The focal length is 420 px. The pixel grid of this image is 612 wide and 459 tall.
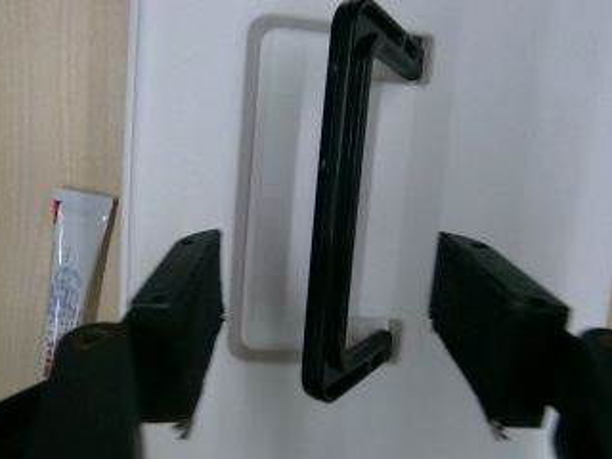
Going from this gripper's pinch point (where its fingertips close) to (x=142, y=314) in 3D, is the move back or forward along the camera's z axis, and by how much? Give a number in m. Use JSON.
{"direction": "back", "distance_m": 0.046}

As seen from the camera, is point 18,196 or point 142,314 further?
point 18,196

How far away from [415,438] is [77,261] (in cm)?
22.4

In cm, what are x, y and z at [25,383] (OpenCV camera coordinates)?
(-18.5, 10.2, 26.4)

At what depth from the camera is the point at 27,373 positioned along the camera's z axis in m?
0.26

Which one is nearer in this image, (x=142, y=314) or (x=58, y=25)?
(x=142, y=314)

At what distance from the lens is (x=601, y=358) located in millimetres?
59

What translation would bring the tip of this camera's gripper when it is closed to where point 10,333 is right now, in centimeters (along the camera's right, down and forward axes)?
(-19.5, 6.1, 14.6)

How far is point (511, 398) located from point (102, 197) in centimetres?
25.3

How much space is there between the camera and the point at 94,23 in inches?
9.63

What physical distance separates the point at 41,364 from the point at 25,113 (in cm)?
16.1

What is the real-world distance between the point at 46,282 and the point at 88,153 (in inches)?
3.43

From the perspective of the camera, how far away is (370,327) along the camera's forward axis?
4.96 inches

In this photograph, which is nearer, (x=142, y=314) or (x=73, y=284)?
(x=142, y=314)

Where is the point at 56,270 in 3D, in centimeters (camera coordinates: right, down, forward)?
(-15.3, 2.5, 24.7)

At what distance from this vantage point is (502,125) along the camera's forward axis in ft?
0.51

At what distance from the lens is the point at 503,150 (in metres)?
0.15

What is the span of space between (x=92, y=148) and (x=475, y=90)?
0.719 ft

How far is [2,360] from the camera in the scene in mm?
260

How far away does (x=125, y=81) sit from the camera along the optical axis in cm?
25.2

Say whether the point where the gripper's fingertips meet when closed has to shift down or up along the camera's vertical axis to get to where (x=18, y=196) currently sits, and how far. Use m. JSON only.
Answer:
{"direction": "up", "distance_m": 0.027}

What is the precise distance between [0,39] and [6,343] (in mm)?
189

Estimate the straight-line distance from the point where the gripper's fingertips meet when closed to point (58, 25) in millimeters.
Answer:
238

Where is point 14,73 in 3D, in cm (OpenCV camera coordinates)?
(-17.6, -9.4, 24.0)

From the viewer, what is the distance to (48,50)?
24.2 cm
